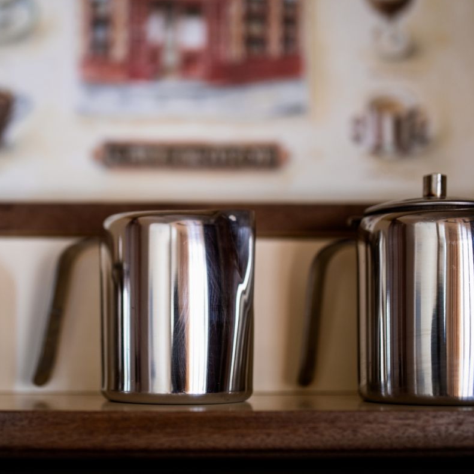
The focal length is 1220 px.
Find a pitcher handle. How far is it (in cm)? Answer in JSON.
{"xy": [58, 308], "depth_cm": 75.1}
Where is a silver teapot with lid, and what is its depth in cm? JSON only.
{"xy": [431, 301], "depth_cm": 66.6}
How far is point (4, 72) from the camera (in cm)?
82.9
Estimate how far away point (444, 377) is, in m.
0.660
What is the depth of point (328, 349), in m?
0.762
